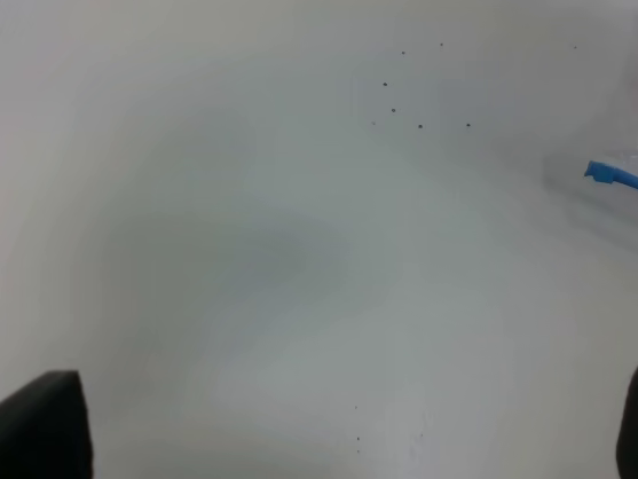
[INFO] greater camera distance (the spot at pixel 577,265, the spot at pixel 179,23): The spot at pixel 179,23
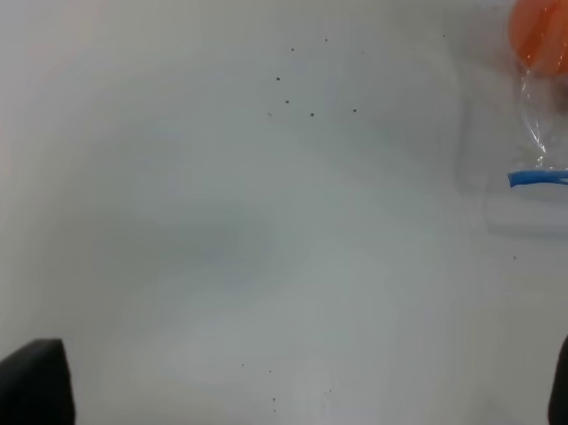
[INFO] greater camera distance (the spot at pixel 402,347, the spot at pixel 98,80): The spot at pixel 98,80
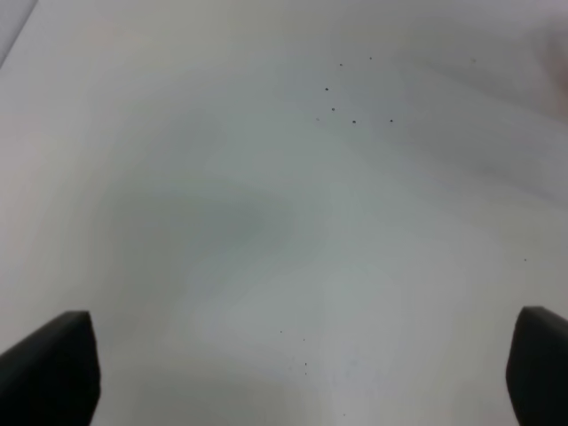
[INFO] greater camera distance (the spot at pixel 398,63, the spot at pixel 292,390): The spot at pixel 398,63
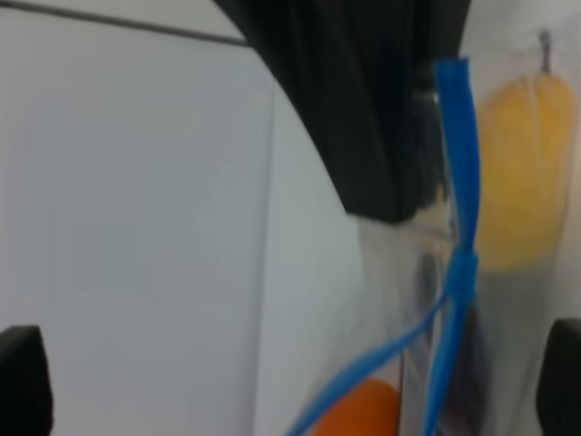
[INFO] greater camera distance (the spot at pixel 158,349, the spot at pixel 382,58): The spot at pixel 158,349
